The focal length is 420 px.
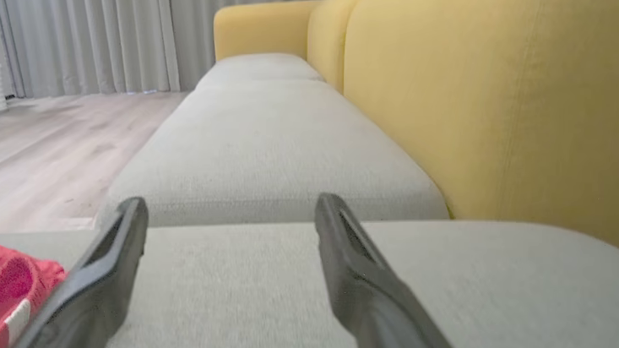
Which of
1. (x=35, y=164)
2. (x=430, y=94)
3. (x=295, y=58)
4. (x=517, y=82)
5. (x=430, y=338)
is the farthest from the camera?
(x=295, y=58)

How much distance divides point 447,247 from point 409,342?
0.384 metres

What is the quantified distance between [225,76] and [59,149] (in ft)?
3.310

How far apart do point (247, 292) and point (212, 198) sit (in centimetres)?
31.5

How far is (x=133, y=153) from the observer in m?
1.883

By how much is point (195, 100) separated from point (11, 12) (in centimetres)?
317.1

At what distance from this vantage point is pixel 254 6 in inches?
108.00

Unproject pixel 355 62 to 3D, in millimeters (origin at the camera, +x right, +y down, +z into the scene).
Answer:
(146, -365, 1423)

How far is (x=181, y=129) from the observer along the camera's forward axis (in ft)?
2.948

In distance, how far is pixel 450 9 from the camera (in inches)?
29.05

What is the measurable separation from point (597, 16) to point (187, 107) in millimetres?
922

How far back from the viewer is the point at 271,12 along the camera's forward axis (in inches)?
105.95

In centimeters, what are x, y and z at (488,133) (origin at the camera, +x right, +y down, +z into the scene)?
(24.1, -5.5, 62.7)

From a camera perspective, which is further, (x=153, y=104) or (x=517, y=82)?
(x=153, y=104)

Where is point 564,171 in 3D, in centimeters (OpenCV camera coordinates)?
(32.3, -0.4, 60.2)

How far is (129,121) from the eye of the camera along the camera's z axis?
248.6 cm

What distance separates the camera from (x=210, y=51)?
3519 mm

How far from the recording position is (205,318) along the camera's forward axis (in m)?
0.297

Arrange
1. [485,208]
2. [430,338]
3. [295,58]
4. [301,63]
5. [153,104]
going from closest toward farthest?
[430,338], [485,208], [301,63], [295,58], [153,104]

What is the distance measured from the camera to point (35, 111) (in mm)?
2830

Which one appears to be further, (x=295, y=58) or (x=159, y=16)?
(x=159, y=16)

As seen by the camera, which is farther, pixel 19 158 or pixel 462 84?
pixel 19 158

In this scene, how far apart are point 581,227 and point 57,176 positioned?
173.1cm
